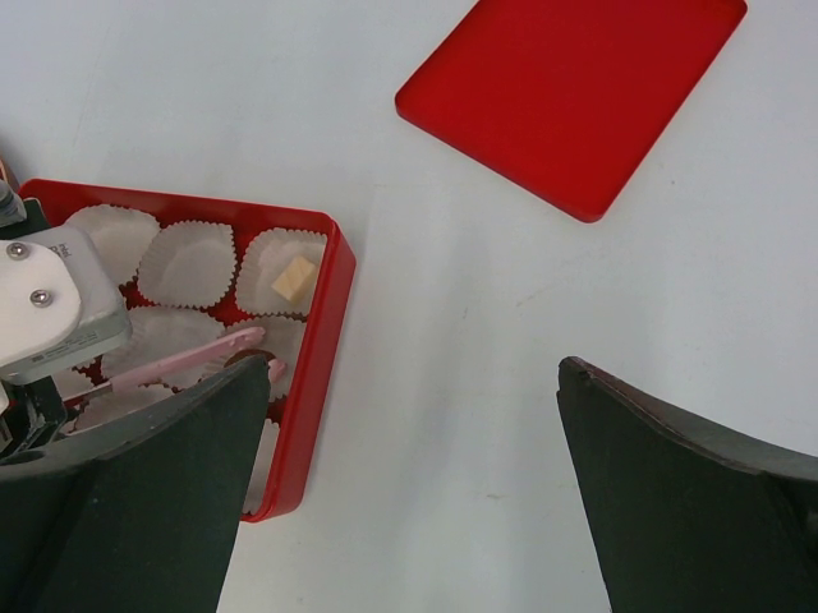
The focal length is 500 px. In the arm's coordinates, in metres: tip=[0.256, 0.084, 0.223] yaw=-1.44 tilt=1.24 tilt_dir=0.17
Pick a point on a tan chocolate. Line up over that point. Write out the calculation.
Tan chocolate: pixel (295, 276)
Spot straight below the gripper: (449, 437)
Error right in the image ≈ -0.109 m
Error up in the image ≈ 0.115 m
Image right, in the arm's axes = (cos(yaw), sin(yaw)) = (cos(-1.44), sin(-1.44)) = (0.130, -0.991)
Image up, in the arm's axes = (-sin(yaw), cos(yaw)) = (0.991, 0.130)
Move = error right × image right + error up × image up = -0.109 × (0.130, -0.991) + 0.115 × (0.991, 0.130) = (0.100, 0.123) m
Target = tip + move = (0.256, 0.084) + (0.100, 0.123) = (0.356, 0.207) m
Length of the move = √(0.100² + 0.123²) = 0.159 m
Lined up before the move (within 0.02 m)? 0.159 ≥ 0.02, so no
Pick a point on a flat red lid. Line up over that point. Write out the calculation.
Flat red lid: pixel (575, 90)
Spot straight below the gripper: (449, 437)
Error right in the image ≈ 0.113 m
Error up in the image ≈ 0.277 m
Image right, in the arm's axes = (cos(yaw), sin(yaw)) = (cos(-1.44), sin(-1.44)) = (0.130, -0.991)
Image up, in the arm's axes = (-sin(yaw), cos(yaw)) = (0.991, 0.130)
Move = error right × image right + error up × image up = 0.113 × (0.130, -0.991) + 0.277 × (0.991, 0.130) = (0.289, -0.076) m
Target = tip + move = (0.256, 0.084) + (0.289, -0.076) = (0.545, 0.008) m
Length of the move = √(0.289² + (-0.076)²) = 0.299 m
Lined up before the move (within 0.02 m)? 0.299 ≥ 0.02, so no
